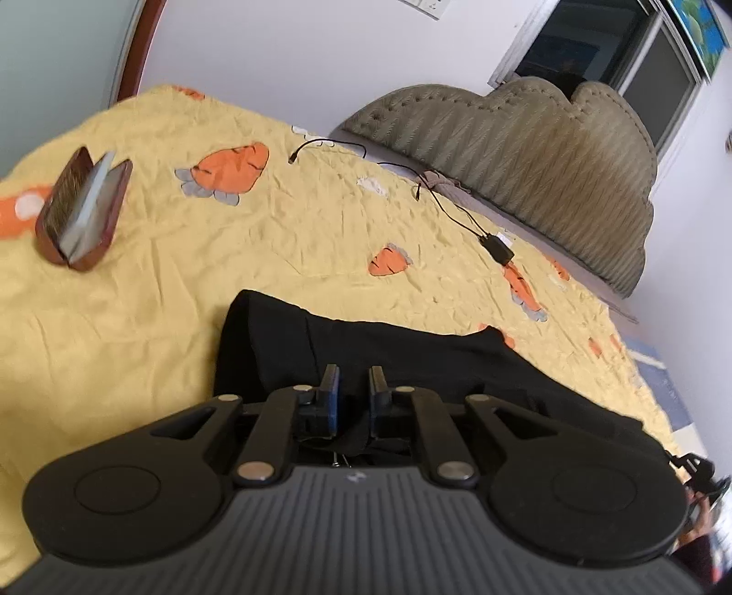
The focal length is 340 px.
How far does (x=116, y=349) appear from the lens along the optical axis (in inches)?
7.69

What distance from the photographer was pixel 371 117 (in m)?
1.013

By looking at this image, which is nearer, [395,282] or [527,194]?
[395,282]

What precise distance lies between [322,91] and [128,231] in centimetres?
91.8

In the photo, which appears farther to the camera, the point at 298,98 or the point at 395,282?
the point at 298,98

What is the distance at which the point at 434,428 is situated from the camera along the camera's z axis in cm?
7.6

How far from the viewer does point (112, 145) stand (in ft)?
1.109

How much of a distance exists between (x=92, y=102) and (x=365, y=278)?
104.0cm

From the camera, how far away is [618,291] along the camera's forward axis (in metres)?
1.757

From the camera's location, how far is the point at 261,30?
0.801 meters

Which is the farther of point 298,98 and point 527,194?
point 527,194

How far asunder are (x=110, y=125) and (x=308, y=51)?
743 millimetres

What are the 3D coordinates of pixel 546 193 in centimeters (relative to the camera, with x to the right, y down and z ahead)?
(81.4, -41.6, 125.9)

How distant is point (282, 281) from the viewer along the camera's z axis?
0.340m

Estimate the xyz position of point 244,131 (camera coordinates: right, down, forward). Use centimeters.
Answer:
(-20.8, -29.9, 56.6)

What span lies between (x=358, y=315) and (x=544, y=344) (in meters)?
0.375

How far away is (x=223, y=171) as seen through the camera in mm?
428

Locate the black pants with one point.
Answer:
[411, 361]
